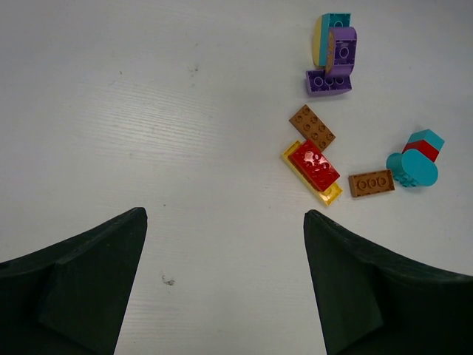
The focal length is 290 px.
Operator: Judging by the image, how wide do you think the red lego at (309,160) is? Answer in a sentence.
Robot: To grasp the red lego at (309,160), the gripper must open about 35 mm.
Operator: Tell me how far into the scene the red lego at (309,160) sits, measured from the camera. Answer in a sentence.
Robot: From the viewpoint of this photo, the red lego at (309,160) is 369 mm away.
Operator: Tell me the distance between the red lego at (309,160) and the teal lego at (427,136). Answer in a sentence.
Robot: As the crow flies, the red lego at (309,160) to the teal lego at (427,136) is 186 mm.
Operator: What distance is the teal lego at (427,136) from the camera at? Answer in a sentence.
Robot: Relative to the camera, the teal lego at (427,136) sits at a depth of 405 mm.
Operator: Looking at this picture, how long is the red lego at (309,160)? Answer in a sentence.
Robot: Judging from the image, the red lego at (309,160) is about 63 mm long.
